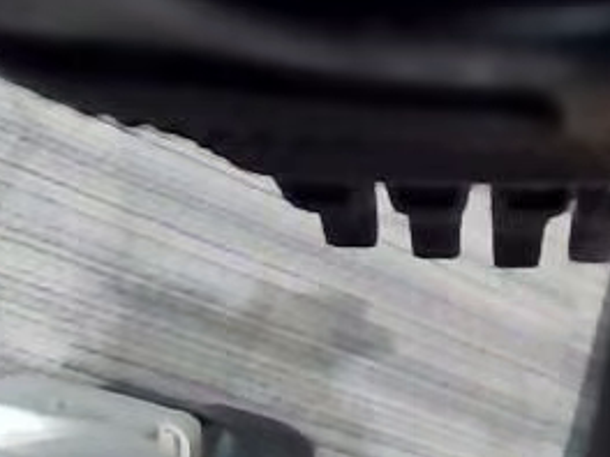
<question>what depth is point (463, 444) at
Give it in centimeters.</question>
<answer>Somewhere near 63.2 centimeters.</answer>
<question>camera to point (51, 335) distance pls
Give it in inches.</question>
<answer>Estimated at 23.3 inches.</answer>
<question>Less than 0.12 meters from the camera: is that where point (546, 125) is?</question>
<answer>yes</answer>
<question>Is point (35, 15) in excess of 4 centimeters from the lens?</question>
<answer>yes</answer>
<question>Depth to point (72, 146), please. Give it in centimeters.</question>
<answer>I'd say 62.3 centimeters.</answer>
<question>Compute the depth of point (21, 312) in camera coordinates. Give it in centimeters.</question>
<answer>Depth: 59.3 centimeters.</answer>
